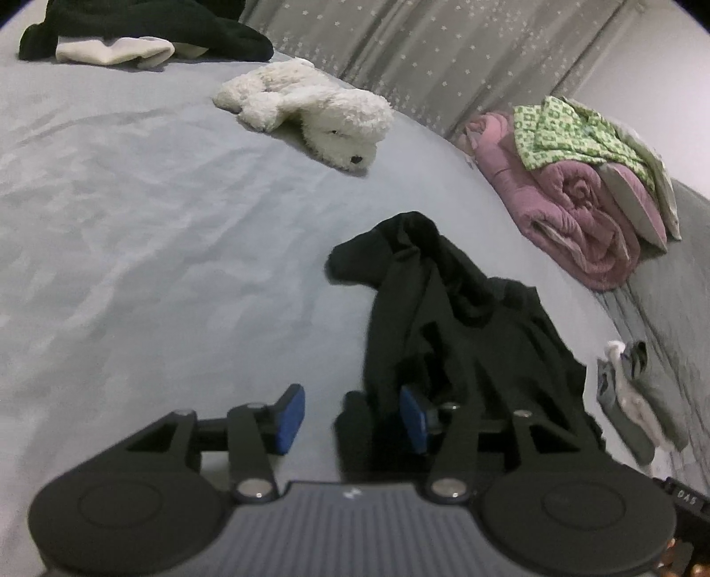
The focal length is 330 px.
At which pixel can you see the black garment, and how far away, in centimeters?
[466, 320], 32.5 centimeters

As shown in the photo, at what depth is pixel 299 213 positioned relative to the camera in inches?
12.15

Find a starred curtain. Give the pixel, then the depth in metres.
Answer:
(422,48), 1.635 metres

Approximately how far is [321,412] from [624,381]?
51.8cm

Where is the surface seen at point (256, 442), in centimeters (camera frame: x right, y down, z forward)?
(-2.5, 3.3, 7.9)

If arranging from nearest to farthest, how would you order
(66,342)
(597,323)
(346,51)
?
(66,342)
(597,323)
(346,51)

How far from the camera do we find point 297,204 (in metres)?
0.317

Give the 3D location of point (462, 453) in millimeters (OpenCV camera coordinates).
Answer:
(27, 34, 72)

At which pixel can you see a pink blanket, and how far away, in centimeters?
(577,213), 77.9 centimeters

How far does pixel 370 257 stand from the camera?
0.918 ft

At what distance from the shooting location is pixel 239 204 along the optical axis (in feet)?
0.882

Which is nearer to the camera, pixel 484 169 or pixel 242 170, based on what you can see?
pixel 242 170

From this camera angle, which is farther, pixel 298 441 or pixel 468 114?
pixel 468 114

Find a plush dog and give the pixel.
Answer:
[310,111]

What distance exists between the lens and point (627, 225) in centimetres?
76.1

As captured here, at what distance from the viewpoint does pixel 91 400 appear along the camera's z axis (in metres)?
0.118

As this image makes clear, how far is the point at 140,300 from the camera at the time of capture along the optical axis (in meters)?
0.165

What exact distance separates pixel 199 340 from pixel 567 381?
41.8cm

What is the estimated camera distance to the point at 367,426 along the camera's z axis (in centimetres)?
18.7

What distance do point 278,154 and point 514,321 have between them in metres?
0.361

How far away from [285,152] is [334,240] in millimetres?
171
